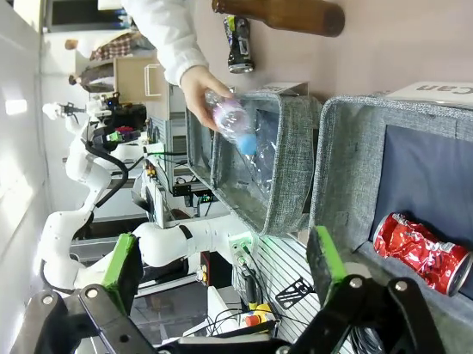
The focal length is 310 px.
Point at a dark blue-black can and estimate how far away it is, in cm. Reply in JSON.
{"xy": [240, 43], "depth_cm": 66.4}
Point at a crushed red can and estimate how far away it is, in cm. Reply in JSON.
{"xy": [421, 250], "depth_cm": 26.9}
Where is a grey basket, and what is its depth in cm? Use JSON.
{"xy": [337, 156], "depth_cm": 37.3}
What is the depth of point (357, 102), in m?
0.300
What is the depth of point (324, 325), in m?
0.080
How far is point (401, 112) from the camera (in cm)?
31.7
